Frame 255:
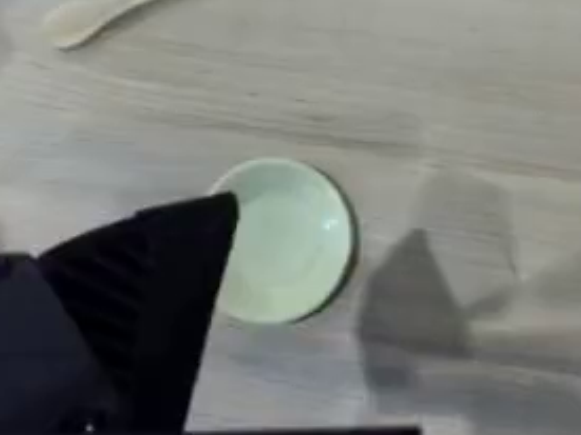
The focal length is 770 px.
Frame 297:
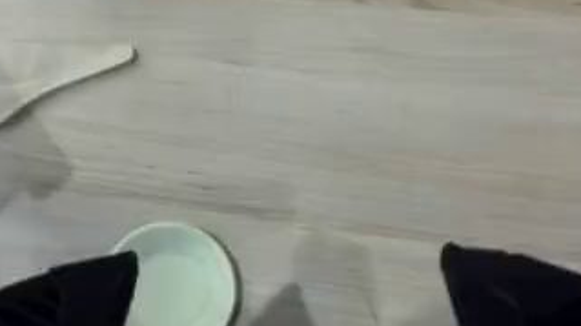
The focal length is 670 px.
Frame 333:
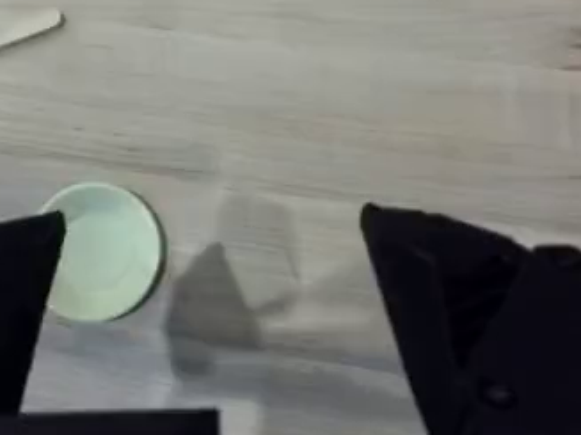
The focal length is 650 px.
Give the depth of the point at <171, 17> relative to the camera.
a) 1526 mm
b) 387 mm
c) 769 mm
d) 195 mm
b
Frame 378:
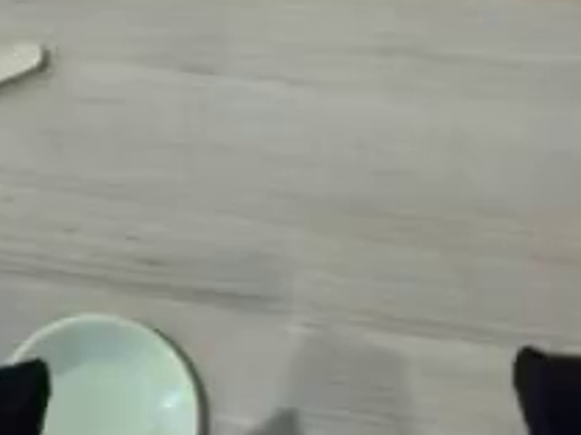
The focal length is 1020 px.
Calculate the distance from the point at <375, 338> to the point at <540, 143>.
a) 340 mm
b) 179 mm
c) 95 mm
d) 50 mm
c
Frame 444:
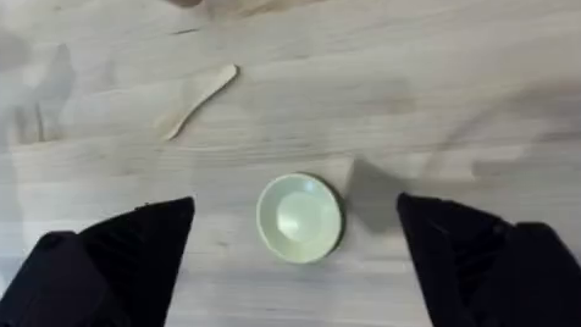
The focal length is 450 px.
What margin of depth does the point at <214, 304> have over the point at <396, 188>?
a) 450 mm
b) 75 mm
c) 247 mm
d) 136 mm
b
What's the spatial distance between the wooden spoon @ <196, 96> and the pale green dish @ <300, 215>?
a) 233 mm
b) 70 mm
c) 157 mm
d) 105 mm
c
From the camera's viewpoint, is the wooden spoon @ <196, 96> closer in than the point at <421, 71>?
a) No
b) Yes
a
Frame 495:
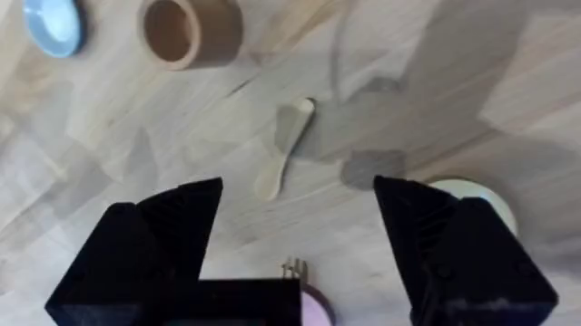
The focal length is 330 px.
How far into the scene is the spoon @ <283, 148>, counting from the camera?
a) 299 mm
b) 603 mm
a
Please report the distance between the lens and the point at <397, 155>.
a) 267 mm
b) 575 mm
a
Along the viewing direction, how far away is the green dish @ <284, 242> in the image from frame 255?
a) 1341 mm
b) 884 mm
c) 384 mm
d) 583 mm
c
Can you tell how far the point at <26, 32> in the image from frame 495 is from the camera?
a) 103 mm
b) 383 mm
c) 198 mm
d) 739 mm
b
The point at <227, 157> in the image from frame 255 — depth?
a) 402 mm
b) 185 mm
a
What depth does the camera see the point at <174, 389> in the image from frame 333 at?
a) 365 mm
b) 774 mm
a
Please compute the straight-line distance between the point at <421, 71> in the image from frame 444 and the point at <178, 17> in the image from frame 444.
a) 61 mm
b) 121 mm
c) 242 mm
c
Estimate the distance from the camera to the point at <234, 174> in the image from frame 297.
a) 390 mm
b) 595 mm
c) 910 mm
a
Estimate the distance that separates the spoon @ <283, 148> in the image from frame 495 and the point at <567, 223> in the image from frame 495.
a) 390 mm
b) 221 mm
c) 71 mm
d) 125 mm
b
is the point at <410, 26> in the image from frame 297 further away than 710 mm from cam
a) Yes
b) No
b
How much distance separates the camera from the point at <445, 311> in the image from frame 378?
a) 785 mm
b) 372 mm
b
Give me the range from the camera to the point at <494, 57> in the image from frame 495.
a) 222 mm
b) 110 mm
a
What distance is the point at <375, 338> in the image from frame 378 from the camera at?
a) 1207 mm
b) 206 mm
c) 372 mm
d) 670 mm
c
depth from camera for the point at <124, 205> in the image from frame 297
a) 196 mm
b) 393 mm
b
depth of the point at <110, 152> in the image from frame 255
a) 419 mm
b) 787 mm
a
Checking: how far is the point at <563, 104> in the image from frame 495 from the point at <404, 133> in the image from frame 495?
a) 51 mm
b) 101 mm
b
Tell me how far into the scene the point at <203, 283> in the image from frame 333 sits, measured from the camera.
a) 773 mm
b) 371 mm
b
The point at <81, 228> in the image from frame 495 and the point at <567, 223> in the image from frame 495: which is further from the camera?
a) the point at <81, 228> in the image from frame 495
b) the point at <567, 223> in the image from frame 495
a
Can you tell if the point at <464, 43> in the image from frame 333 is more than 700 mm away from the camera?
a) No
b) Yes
a
